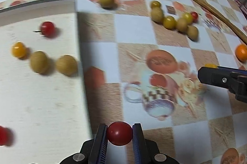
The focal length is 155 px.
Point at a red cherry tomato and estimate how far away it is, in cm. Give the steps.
Location: (119, 133)
Edge pixels: (119, 121), (119, 146)
Apparent size = 146 - 121 = 25 px
Real size ≈ 1.9 cm
Distance = focal length × real size / apparent size = 155 × 1.9 / 25 = 11.8 cm
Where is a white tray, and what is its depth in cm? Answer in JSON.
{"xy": [23, 108], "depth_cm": 16.2}
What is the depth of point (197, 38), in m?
0.260
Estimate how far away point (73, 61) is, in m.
0.175
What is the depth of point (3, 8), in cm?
20.8
